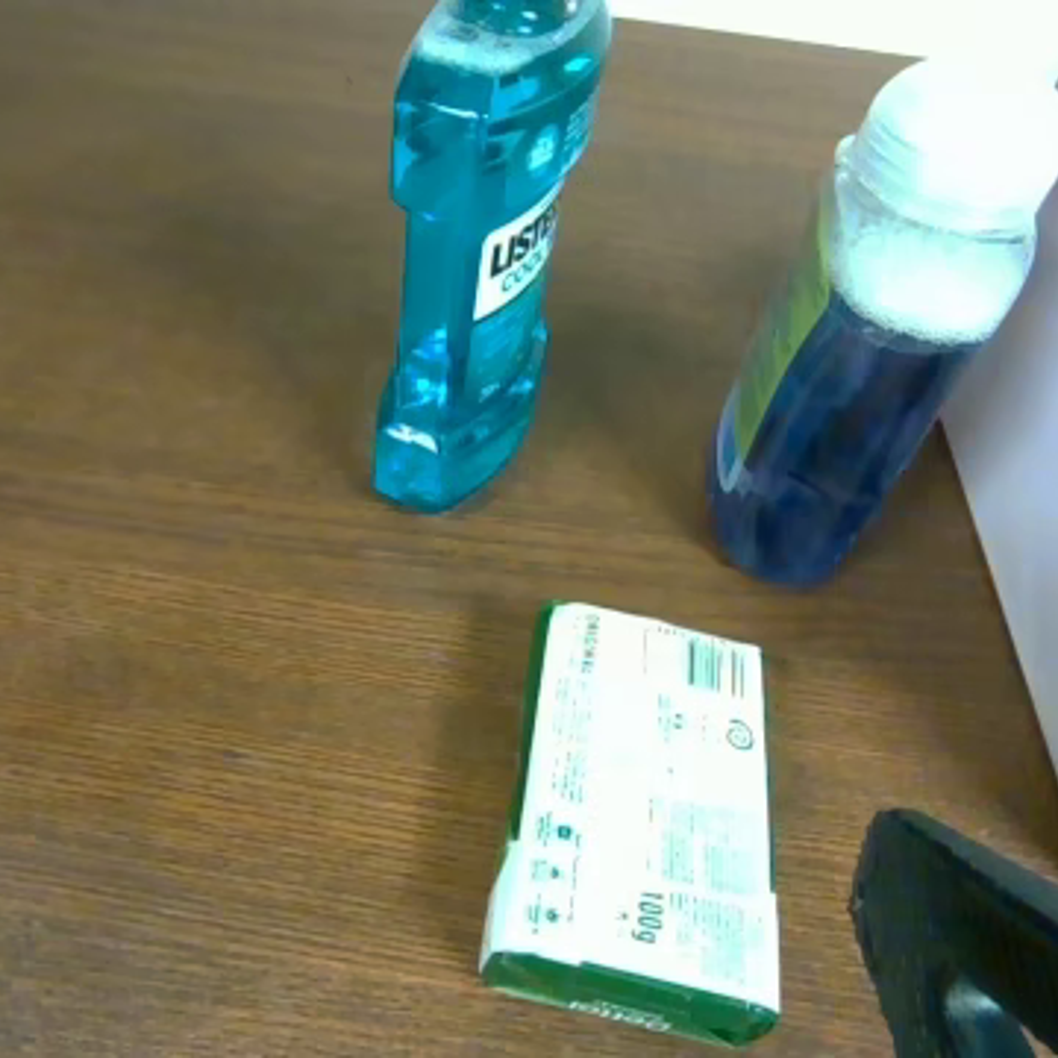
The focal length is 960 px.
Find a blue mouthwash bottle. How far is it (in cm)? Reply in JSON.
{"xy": [891, 307], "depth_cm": 21.2}
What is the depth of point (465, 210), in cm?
21.3
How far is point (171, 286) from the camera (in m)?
0.35
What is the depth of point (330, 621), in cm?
26.2
